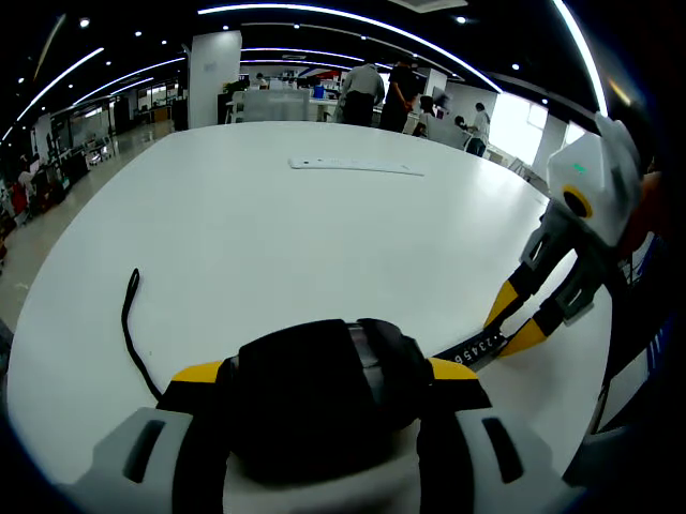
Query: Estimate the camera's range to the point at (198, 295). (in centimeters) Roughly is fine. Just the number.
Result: 16
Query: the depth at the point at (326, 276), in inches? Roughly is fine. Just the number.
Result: 8
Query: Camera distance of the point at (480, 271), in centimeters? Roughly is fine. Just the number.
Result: 23
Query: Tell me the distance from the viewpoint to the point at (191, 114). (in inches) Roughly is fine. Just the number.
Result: 133
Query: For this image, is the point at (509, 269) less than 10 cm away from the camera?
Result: no
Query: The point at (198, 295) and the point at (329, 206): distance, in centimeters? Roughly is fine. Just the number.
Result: 19
